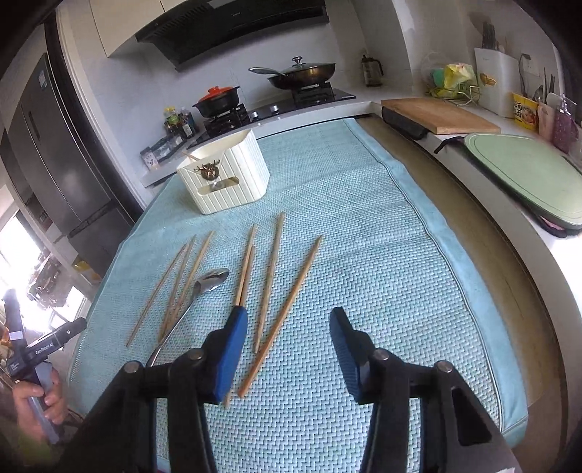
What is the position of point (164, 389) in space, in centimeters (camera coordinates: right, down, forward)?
(-4.5, 5.0, 6.0)

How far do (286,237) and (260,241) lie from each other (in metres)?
0.044

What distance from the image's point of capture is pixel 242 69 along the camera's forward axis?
958 mm

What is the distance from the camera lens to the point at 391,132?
528 millimetres

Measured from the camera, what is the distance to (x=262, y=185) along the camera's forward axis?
446 mm

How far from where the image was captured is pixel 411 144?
454 mm

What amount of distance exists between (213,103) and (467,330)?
1.153 metres

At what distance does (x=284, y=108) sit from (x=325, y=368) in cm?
96.4

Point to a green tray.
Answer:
[527,175]

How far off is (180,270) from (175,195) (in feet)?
1.302

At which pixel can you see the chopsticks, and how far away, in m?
[270, 280], 0.293 m

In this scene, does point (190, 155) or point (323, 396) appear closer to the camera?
point (323, 396)

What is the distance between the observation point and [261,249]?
0.344m

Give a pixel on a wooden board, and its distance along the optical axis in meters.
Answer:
(440, 116), 0.352 meters

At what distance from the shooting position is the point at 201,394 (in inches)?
2.35

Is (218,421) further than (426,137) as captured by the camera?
No

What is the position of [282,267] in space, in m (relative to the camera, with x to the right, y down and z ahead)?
(-0.007, 0.022, 0.310)

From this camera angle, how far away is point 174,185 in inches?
29.09

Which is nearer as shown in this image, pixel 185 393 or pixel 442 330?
pixel 185 393

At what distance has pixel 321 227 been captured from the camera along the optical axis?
0.344 m
